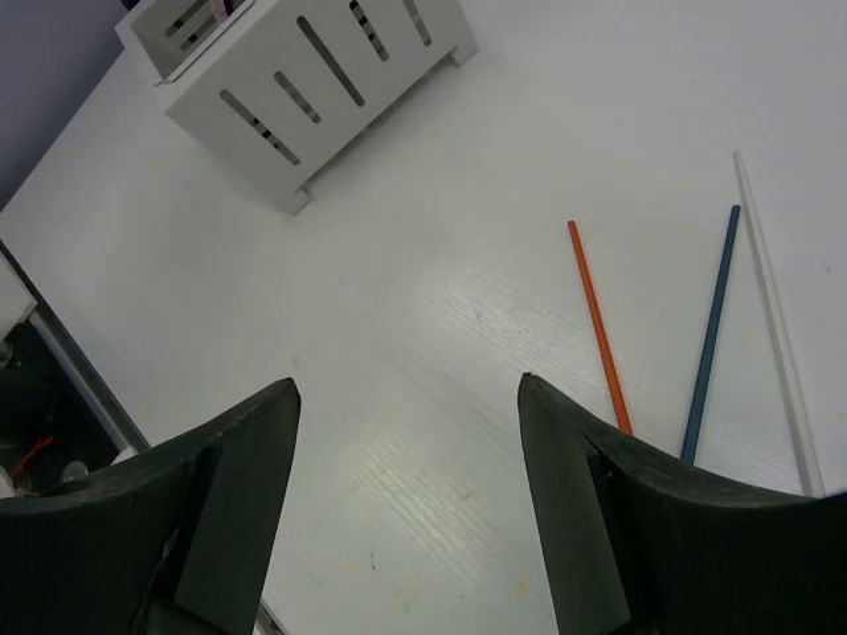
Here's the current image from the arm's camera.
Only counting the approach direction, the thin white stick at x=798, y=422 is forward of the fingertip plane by 3.9 cm.
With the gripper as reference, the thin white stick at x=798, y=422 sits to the right.
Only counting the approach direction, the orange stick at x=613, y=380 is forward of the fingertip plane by 7.5 cm.
